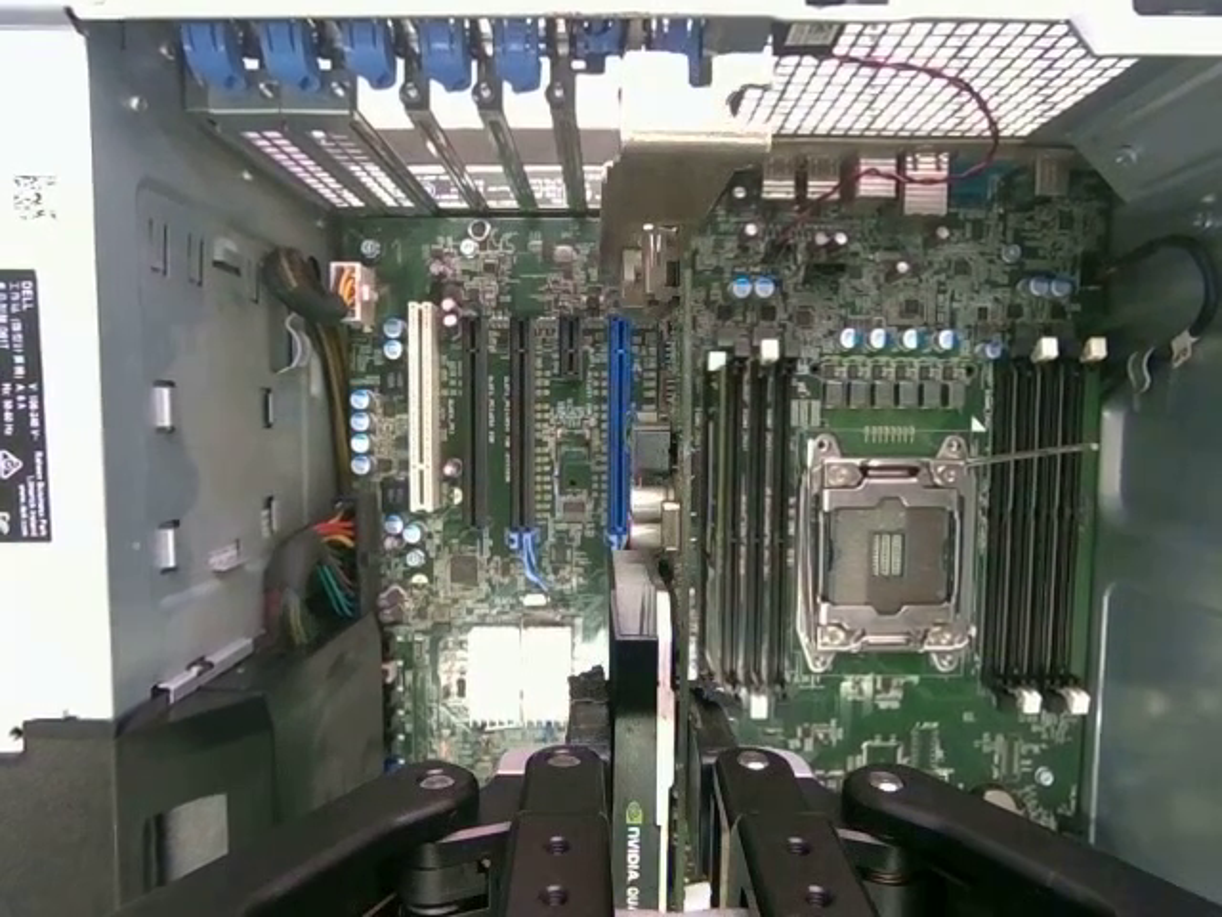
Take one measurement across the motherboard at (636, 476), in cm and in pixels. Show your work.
Real size ~ 31.6 cm
Edges: (353, 465), (1092, 496)
Apparent size = sqrt((1092 - 353)**2 + (496 - 465)**2) = 740 px
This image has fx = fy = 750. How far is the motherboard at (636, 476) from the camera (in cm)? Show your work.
Distance from the camera = focal length * real size / apparent size = 750 * 31.6 / 740 = 32.0 cm
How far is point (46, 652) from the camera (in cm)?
18.0
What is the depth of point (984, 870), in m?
0.085
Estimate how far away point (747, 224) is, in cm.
31.1
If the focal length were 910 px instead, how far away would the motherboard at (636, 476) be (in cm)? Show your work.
Distance from the camera = focal length * real size / apparent size = 910 * 31.6 / 740 = 38.9 cm
